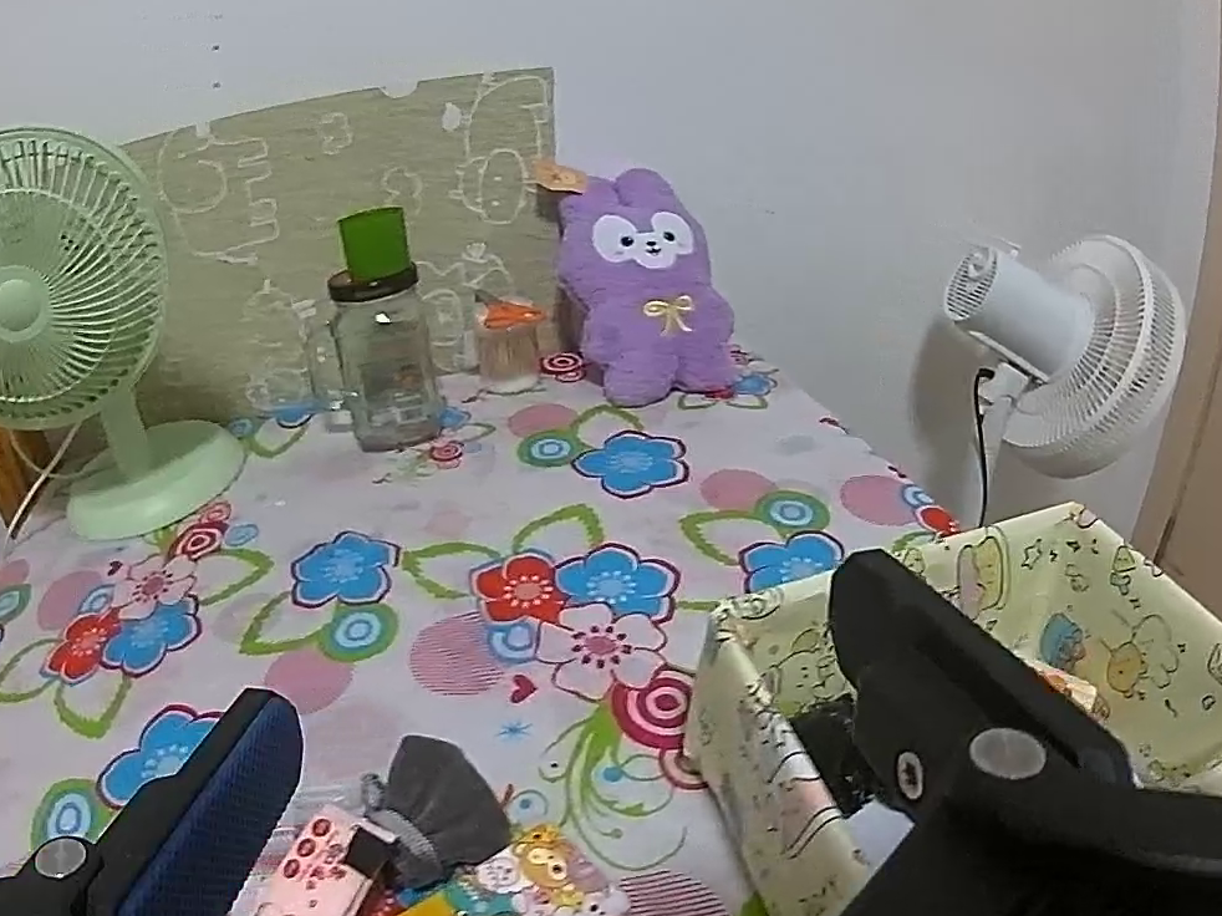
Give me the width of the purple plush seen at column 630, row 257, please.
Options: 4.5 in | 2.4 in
4.5 in
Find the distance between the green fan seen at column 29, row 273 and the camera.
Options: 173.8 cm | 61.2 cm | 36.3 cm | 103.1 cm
36.3 cm
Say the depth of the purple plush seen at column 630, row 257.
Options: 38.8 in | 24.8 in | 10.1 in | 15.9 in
24.8 in
